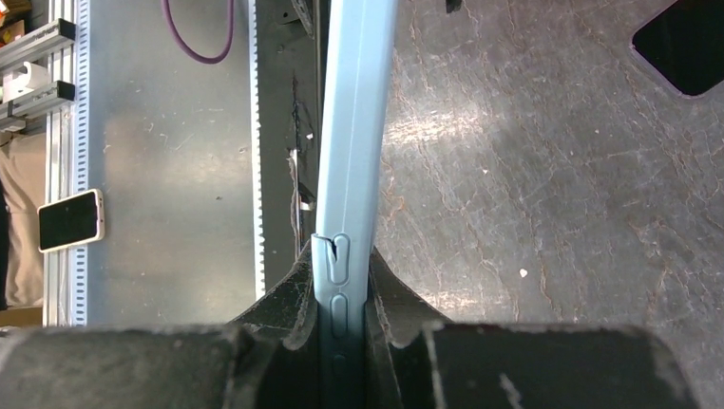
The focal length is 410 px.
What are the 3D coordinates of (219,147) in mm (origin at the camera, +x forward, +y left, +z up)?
(527, 185, 74)

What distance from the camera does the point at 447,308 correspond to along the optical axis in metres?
0.40

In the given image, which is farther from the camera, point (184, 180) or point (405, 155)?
point (184, 180)

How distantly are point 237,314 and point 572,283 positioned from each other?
372mm

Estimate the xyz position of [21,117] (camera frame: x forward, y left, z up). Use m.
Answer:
(0.719, 0.622, 0.160)

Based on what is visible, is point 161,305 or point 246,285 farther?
point 161,305

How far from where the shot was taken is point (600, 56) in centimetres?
35.3

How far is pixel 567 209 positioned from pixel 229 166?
1.269ft

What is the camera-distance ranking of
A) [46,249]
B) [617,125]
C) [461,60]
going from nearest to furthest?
[617,125]
[461,60]
[46,249]

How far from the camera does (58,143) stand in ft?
2.25

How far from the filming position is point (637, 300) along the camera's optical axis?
33.4 centimetres

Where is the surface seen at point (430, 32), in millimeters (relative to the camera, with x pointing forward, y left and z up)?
(418, -70, 176)

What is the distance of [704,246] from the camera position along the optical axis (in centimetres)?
31.8

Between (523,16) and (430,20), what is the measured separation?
0.09 meters

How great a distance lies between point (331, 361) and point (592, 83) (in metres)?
0.36

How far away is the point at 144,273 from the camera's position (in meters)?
0.57

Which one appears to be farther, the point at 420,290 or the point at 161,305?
the point at 161,305

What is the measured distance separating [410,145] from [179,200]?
334 mm

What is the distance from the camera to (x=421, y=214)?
16.26 inches

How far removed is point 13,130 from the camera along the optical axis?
0.79 metres

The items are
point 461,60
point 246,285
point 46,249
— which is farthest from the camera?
point 46,249

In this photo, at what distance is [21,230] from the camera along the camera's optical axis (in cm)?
82.9

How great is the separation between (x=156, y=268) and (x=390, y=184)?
364 mm
